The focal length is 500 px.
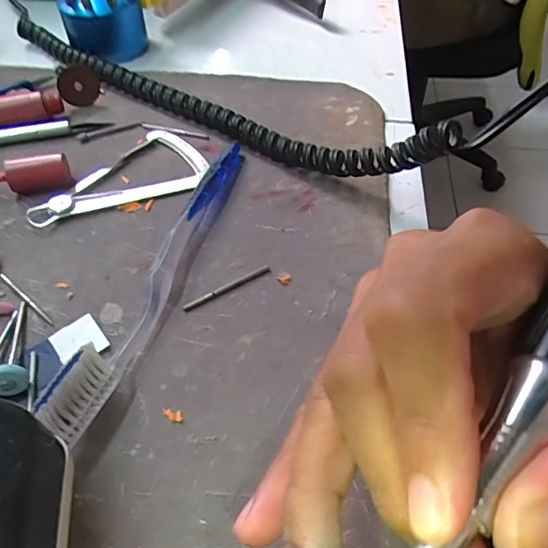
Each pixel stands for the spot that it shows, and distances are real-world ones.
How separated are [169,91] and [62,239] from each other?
0.126 metres

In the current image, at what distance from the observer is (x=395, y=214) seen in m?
0.265

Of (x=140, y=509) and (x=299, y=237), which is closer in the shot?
(x=140, y=509)

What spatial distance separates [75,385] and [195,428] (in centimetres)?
4.5

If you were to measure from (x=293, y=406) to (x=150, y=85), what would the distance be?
23.6 centimetres

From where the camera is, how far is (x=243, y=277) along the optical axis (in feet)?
0.759

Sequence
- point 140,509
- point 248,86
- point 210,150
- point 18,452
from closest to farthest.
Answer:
point 18,452 → point 140,509 → point 210,150 → point 248,86

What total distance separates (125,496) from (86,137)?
219mm

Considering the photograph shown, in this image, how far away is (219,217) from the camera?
0.258m

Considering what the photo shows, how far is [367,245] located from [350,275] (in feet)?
0.071

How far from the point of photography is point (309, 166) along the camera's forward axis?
0.900ft

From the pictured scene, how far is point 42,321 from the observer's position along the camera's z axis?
21.7cm

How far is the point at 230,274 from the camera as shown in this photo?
9.22 inches

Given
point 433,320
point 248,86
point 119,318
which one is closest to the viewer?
point 433,320

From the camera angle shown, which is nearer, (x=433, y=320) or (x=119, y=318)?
(x=433, y=320)

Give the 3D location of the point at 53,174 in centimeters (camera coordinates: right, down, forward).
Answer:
(-11.7, -5.3, 26.4)

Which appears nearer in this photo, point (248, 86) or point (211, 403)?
point (211, 403)

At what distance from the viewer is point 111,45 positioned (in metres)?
0.369

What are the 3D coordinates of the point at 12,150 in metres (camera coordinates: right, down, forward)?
(-0.157, -0.074, 0.300)

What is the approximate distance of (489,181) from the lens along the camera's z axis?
1.398 m

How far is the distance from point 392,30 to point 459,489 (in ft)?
1.303

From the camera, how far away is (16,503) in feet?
0.399

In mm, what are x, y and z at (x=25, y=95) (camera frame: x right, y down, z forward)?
(-152, -109, 306)
